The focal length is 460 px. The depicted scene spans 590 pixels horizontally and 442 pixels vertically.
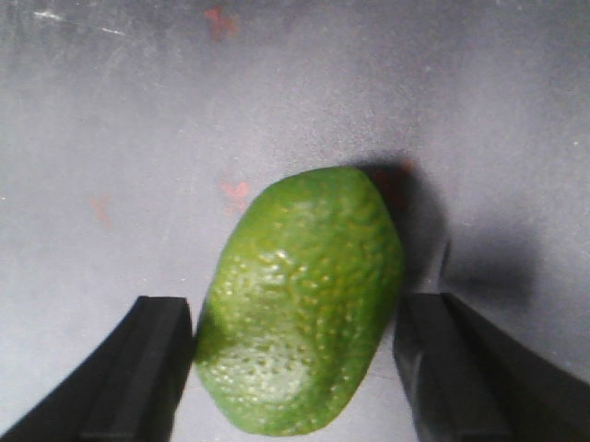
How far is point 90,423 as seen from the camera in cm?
7.3

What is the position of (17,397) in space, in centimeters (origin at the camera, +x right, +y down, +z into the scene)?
(-14.9, 10.4, 24.6)

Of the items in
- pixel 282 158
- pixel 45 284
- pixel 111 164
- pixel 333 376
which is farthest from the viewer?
pixel 45 284

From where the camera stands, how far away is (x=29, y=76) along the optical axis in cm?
21.1

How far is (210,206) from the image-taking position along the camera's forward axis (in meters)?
0.18

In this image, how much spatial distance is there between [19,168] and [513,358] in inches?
8.90

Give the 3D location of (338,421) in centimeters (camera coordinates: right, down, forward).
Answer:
(1.6, 7.5, 15.8)

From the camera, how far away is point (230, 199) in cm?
17.5

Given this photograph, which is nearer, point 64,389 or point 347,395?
point 64,389

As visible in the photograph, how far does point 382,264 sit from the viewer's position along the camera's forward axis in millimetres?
110

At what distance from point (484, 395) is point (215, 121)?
5.16 inches

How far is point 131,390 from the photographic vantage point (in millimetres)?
80

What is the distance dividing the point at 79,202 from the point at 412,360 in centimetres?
17.0

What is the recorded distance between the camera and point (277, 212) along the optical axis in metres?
0.11

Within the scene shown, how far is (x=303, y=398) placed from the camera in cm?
11.2

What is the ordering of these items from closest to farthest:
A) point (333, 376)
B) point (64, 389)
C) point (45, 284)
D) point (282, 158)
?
1. point (64, 389)
2. point (333, 376)
3. point (282, 158)
4. point (45, 284)

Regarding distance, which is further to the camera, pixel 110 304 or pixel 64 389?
pixel 110 304

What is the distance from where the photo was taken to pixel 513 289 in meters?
0.14

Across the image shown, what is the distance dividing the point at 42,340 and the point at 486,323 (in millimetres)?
218

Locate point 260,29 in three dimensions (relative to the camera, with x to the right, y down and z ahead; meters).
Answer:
(-0.012, -0.062, 0.161)

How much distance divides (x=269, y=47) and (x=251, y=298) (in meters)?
0.09

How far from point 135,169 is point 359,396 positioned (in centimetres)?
12.6

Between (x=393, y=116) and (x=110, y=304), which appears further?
(x=110, y=304)
